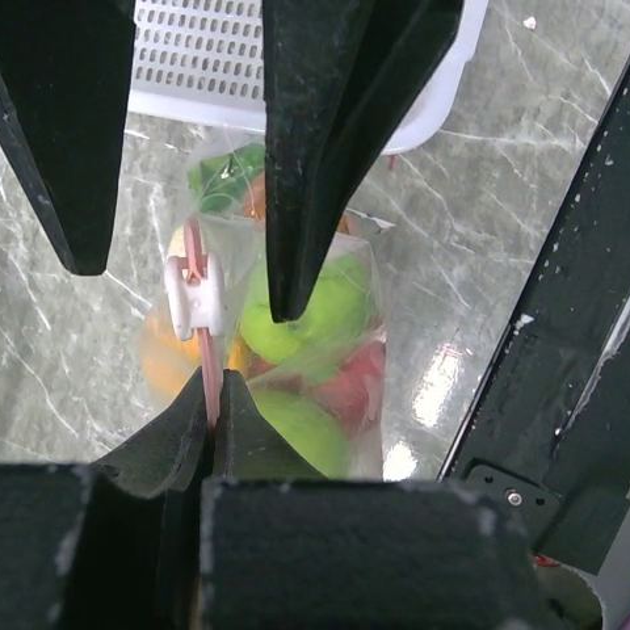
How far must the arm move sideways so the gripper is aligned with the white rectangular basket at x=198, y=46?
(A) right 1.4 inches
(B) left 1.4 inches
(B) left 1.4 inches
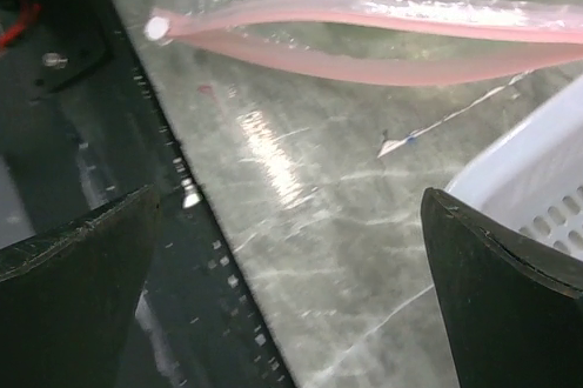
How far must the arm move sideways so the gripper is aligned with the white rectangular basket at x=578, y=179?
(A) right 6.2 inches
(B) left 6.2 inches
(A) right 6.2 inches
